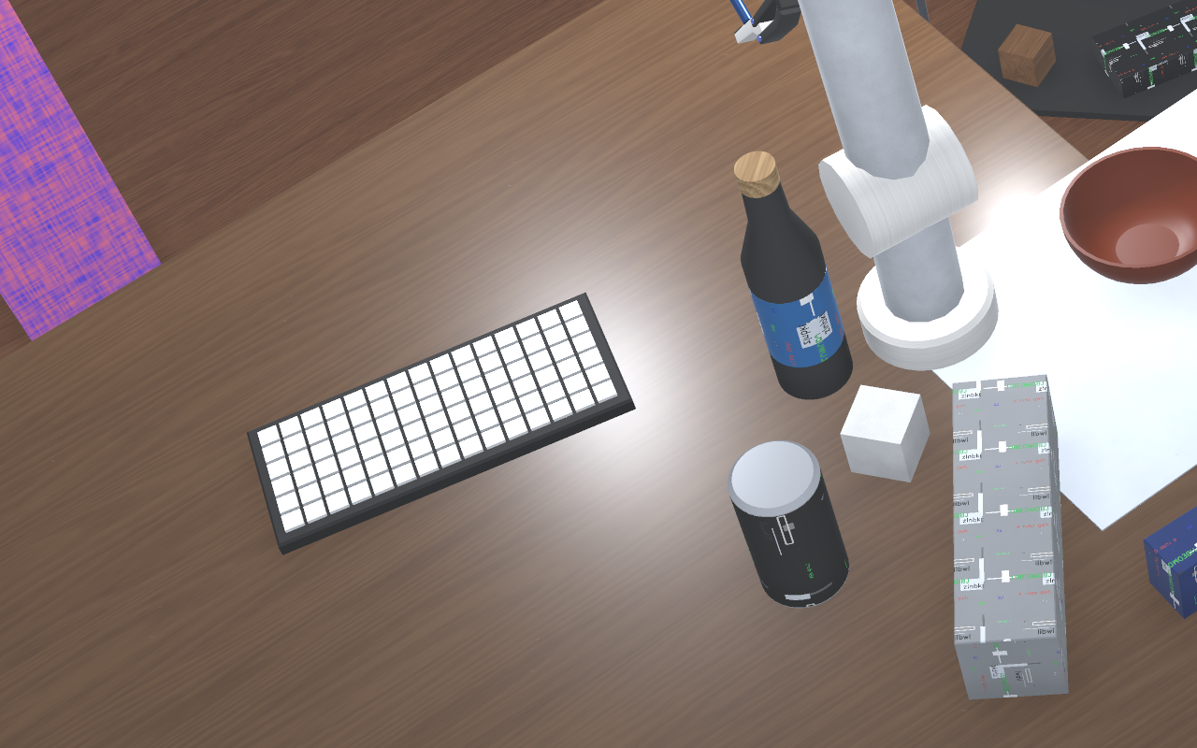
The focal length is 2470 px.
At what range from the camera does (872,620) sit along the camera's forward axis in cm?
177.0

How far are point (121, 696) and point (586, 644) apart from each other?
1.215 feet

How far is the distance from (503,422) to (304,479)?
0.546ft

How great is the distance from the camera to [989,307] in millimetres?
1883

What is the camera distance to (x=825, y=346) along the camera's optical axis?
6.140 feet

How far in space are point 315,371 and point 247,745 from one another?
360 millimetres

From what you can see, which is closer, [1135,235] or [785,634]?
[785,634]

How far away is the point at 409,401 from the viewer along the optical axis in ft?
6.547

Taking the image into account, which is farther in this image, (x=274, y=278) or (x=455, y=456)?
(x=274, y=278)

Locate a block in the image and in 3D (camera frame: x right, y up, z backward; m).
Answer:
[885, 433], at (0.210, -0.044, -1.813)

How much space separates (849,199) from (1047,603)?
330 mm

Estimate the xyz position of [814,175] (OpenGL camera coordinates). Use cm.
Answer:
(18.1, 16.6, -206.4)

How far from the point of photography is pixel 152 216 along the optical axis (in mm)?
3445

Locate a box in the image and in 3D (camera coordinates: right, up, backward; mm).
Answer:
[1008, 539], at (281, -114, -1695)

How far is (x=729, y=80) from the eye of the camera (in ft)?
7.097

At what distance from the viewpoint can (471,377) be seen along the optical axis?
1.995 meters

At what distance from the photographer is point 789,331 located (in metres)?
1.851

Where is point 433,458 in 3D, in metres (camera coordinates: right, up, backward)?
(-0.130, -0.067, -1.950)

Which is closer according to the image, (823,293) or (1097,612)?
(1097,612)
